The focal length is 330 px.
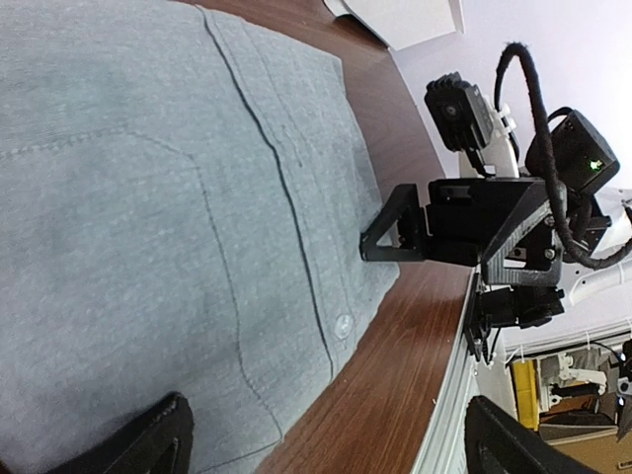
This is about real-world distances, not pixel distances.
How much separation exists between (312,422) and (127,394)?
102mm

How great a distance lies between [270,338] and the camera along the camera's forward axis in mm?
143

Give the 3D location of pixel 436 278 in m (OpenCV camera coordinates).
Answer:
(0.135, 0.038, 0.382)

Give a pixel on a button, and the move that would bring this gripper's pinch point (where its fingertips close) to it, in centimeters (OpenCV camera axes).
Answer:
(343, 323), offset (1.0, -0.7, 10.4)

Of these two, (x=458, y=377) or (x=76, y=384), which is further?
(x=458, y=377)

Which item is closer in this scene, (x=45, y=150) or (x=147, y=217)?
(x=45, y=150)

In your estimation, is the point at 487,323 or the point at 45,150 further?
the point at 487,323

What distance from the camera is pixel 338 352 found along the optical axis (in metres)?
0.188

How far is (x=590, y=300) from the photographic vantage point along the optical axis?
1.878ft

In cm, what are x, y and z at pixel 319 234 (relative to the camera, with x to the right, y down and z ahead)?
(-0.3, -0.7, 19.3)

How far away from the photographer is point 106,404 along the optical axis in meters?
0.076

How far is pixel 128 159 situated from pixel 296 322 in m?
0.106

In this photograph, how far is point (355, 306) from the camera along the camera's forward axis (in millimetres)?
212

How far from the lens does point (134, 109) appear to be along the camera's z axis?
105 millimetres

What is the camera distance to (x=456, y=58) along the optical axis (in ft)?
1.897

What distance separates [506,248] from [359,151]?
164mm

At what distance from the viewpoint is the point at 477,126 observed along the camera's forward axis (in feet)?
0.645

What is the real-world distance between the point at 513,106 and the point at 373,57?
0.324 metres
